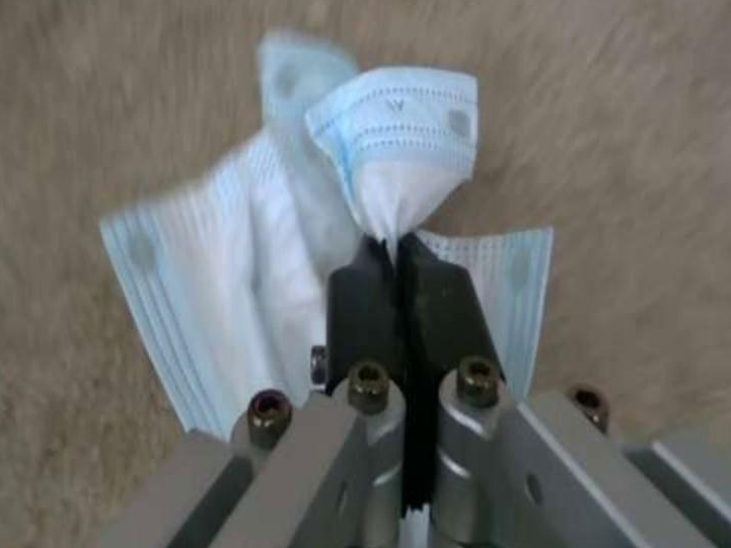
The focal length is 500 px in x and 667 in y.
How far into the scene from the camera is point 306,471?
0.238 feet

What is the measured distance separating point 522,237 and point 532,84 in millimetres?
35

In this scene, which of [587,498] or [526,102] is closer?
[587,498]

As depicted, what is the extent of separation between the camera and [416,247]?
0.130 meters

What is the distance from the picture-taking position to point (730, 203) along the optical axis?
140 millimetres

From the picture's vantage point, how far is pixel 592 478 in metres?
0.070

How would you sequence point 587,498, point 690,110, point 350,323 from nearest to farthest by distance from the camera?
point 587,498 → point 350,323 → point 690,110

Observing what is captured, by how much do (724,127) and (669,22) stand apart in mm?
28

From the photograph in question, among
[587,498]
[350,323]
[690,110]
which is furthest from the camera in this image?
[690,110]

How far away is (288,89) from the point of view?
0.142m

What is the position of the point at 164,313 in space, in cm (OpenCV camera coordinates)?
(-5.5, 0.8, 13.3)

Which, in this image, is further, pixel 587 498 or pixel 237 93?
pixel 237 93

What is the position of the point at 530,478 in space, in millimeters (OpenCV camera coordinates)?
(27, 25, 82)

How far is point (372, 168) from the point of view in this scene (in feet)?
0.439

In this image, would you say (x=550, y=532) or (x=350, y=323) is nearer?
(x=550, y=532)

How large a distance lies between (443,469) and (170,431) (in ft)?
0.252

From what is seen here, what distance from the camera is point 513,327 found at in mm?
136

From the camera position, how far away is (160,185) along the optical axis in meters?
0.144

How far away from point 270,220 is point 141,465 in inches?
2.41

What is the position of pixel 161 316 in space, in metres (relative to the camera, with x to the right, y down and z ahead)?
(-0.056, 0.009, 0.133)

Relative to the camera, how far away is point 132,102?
0.485 ft

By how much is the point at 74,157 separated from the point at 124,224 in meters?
0.027

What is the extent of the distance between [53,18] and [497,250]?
14.9cm
